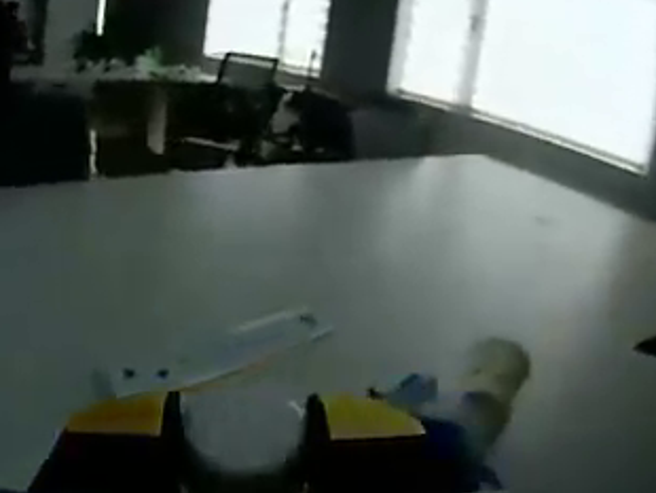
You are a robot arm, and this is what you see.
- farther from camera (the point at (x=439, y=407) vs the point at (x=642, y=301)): The point at (x=642, y=301).
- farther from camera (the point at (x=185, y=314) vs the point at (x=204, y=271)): The point at (x=204, y=271).
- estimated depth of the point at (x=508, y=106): 237.4 centimetres.
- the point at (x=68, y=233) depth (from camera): 61.4 centimetres.
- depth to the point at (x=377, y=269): 67.2 centimetres.
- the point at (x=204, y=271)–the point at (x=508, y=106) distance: 231.0 centimetres.
